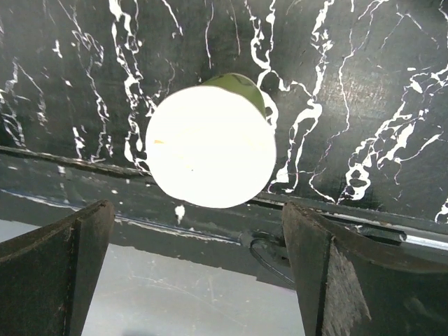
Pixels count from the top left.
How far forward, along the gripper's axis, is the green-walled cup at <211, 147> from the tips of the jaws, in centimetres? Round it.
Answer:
5 centimetres
